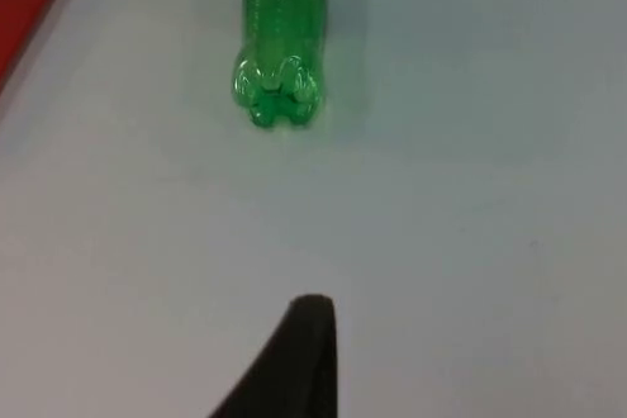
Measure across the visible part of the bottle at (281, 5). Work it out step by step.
Real span ≈ 5.8 cm
Edge pixels: (243, 5), (324, 7)
Span in pixels = √((324 − 243)² + (7 − 5)²) = 81 px
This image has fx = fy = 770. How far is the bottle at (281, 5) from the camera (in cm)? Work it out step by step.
Distance = focal length × real span ÷ span in pixels = 770 × 5.8 ÷ 81 = 55.1 cm
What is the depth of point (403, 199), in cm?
49.3
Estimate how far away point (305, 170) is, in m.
0.510
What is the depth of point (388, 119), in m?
0.537
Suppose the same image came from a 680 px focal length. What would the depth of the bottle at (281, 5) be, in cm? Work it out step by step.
Distance = focal length × real span ÷ span in pixels = 680 × 5.8 ÷ 81 = 48.7 cm
